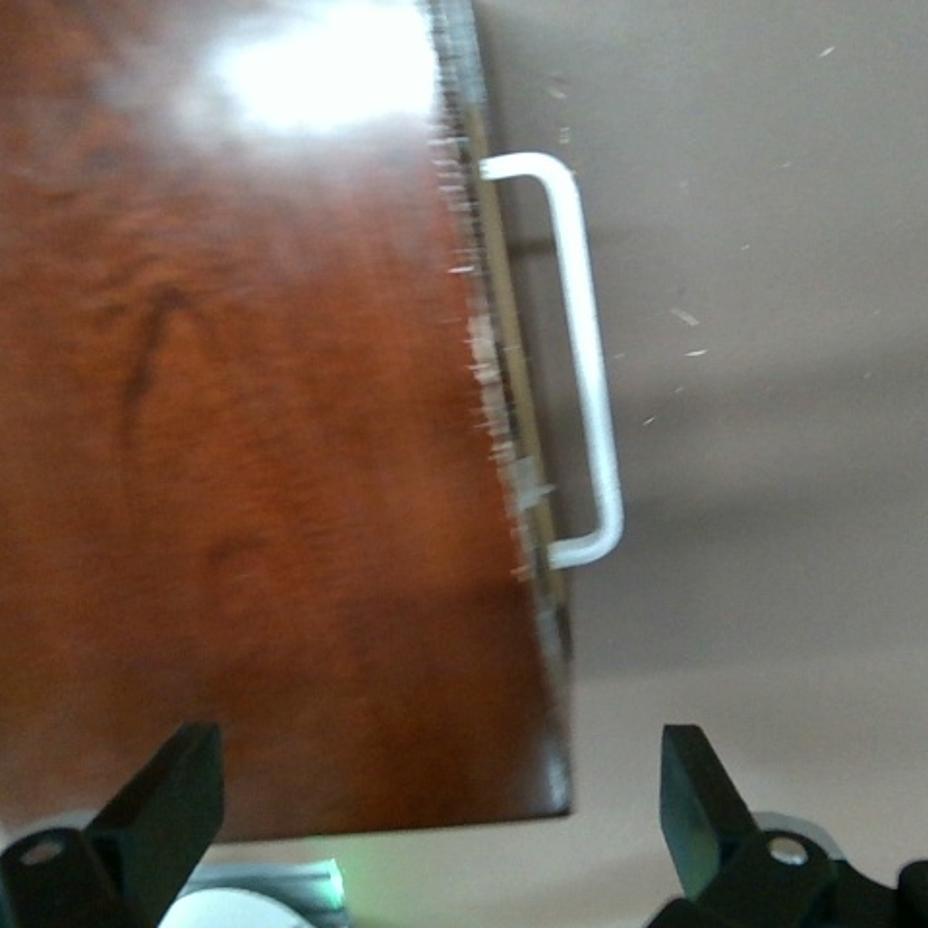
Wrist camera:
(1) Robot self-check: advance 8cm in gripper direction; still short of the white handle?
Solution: yes
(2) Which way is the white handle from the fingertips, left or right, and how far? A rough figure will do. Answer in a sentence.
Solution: I'd say 5cm to the right.
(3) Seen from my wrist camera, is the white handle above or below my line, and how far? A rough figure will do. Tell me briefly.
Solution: Approximately 1cm up.
